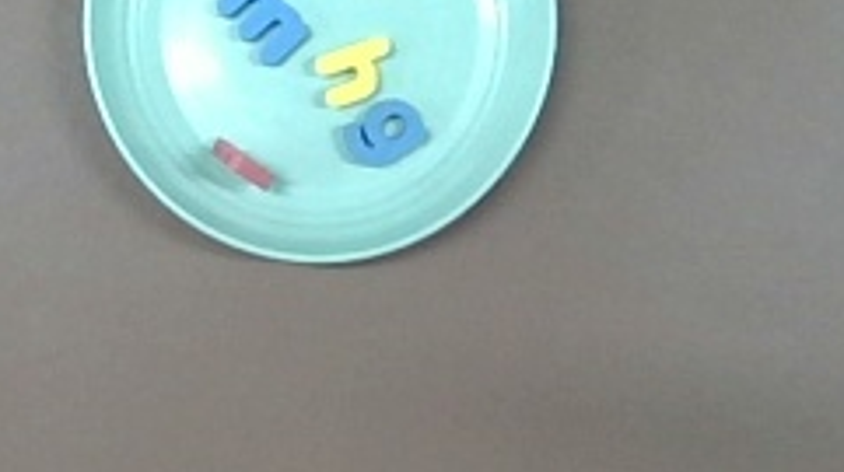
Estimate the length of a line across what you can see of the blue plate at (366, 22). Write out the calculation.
Physical size ≈ 19.9 cm
Edges: (85, 22), (555, 22)
Size in pixels = 555 - 85 = 470 px
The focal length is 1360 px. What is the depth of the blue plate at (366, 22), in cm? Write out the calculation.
Depth = focal length * physical size / size in pixels = 1360 * 19.9 / 470 = 57.6 cm
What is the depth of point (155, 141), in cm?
59.0
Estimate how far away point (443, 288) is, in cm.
61.3
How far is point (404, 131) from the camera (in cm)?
59.4
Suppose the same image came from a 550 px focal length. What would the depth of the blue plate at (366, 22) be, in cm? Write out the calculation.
Depth = focal length * physical size / size in pixels = 550 * 19.9 / 470 = 23.3 cm
